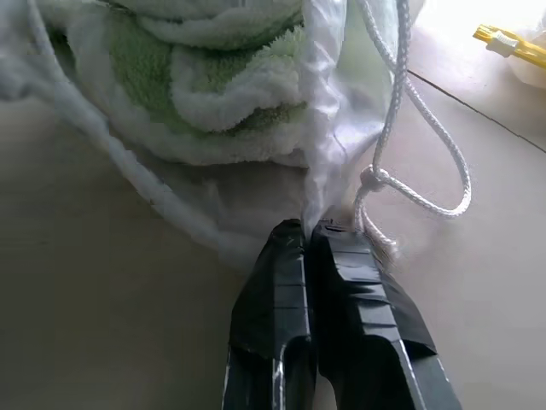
- How much distance separates the camera from the towel at <201, 78>? A rough figure will do.
- 9 centimetres
- How much distance separates the camera from the point at <369, 253>? A rough figure will do.
- 7 centimetres
- How much distance separates the camera from the point at <458, 249>? A rough figure will do.
- 11 centimetres
- How much distance separates the camera from the point at <132, 131>? A rough figure will do.
- 10 centimetres
- How much distance separates the camera from the point at <287, 280>? A rough figure will do.
- 6 centimetres
- How much distance separates the camera from the point at <436, 267>? A rough figure will do.
- 11 centimetres
